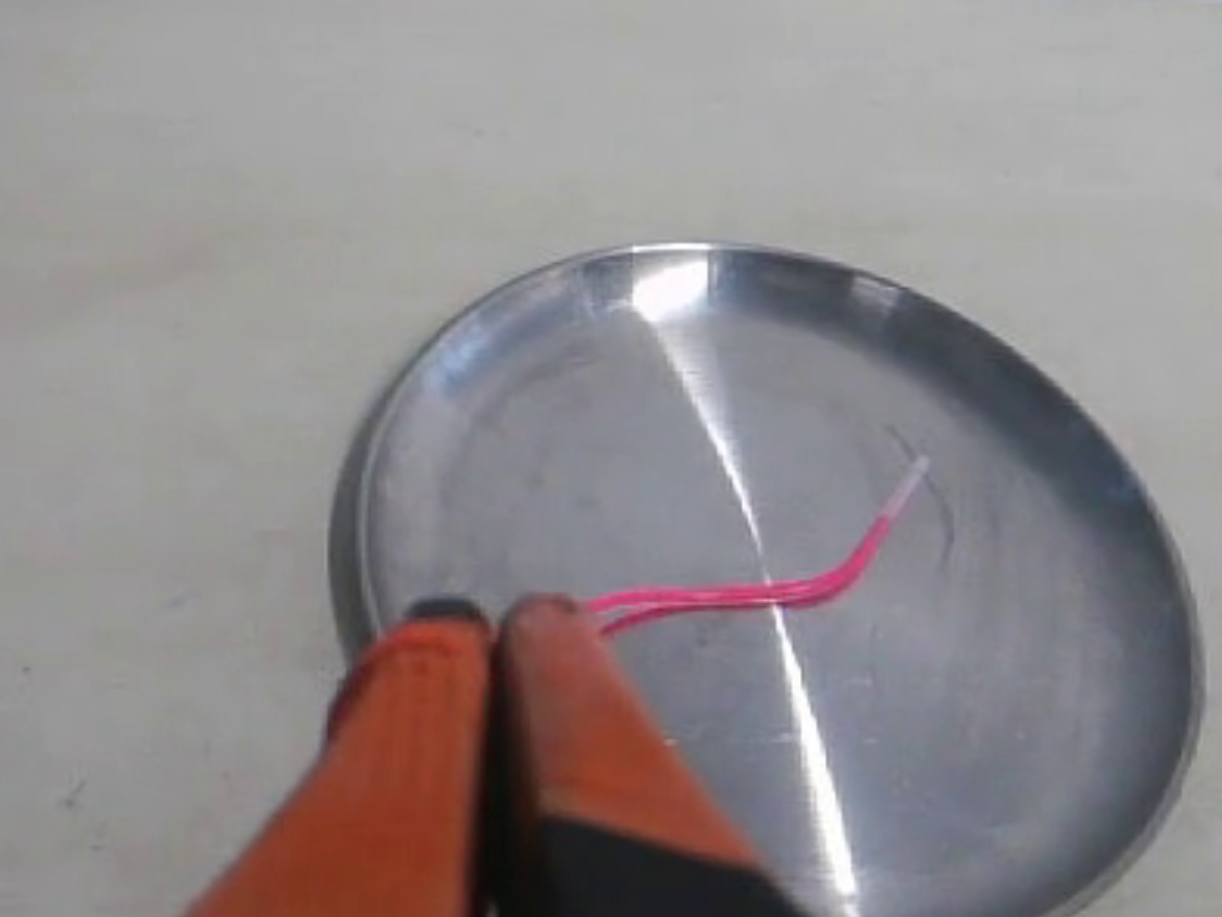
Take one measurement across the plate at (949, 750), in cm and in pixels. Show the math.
Real span ≈ 26.2 cm
Edge pixels: (434, 339), (1171, 801)
Span in pixels = √((1171 − 434)² + (801 − 339)²) = 870 px
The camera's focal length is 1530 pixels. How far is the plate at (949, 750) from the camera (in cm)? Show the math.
Distance from the camera = focal length × real span ÷ span in pixels = 1530 × 26.2 ÷ 870 = 46.1 cm
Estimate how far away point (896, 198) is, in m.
0.627
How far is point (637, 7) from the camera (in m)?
0.699
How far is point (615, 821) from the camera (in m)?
0.084
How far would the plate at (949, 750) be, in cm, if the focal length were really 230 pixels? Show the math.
Distance from the camera = focal length × real span ÷ span in pixels = 230 × 26.2 ÷ 870 = 6.9 cm
